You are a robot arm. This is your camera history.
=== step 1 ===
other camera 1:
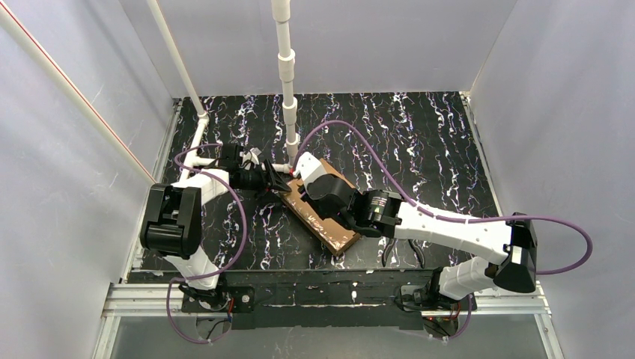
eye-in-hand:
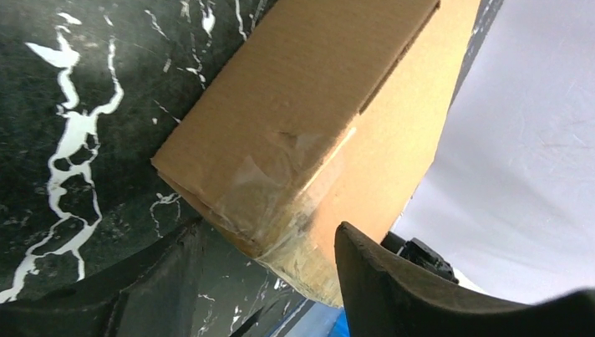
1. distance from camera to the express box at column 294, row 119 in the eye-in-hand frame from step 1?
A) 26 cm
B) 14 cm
B)
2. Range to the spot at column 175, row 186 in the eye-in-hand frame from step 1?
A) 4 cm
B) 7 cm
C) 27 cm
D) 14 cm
D)
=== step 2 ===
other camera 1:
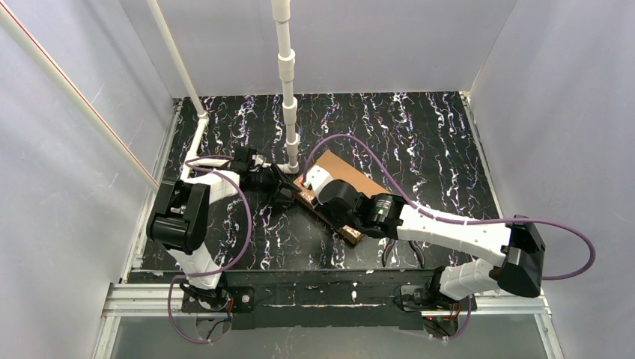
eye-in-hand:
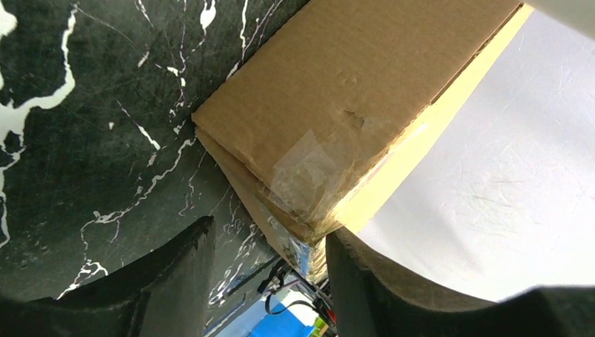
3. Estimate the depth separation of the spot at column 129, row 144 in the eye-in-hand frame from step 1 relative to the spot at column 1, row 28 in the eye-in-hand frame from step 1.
5 cm.
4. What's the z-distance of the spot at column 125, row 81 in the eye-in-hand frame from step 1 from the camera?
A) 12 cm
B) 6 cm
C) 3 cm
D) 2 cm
A)
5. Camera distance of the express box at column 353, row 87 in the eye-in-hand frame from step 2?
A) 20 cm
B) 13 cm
B)
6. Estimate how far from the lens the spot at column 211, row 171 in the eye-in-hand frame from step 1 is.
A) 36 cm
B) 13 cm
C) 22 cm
B)
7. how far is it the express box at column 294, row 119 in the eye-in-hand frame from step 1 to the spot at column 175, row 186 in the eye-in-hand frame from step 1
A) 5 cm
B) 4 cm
A)
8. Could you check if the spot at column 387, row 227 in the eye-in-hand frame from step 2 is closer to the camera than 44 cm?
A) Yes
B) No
B)
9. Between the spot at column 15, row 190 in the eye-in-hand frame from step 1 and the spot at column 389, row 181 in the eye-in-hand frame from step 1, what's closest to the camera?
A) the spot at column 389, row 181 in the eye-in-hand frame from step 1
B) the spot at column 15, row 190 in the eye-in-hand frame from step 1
B)
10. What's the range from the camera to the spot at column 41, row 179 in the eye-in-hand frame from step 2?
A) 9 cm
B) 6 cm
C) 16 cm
A)
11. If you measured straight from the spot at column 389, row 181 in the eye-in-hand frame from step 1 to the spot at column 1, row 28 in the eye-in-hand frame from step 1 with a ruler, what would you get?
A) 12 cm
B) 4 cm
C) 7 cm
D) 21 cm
D)
